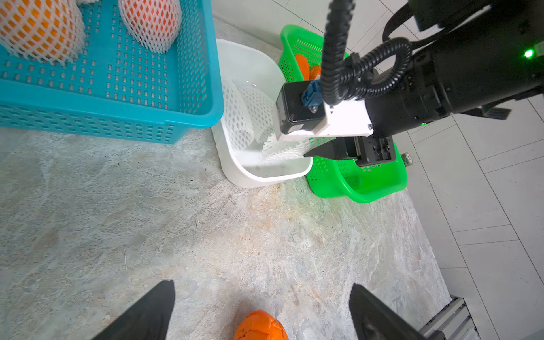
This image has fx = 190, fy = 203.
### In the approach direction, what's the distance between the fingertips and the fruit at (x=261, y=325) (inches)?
2.2

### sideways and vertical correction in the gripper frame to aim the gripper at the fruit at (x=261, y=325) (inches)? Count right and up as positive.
(-0.1, -5.7)

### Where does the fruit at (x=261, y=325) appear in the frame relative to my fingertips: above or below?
below

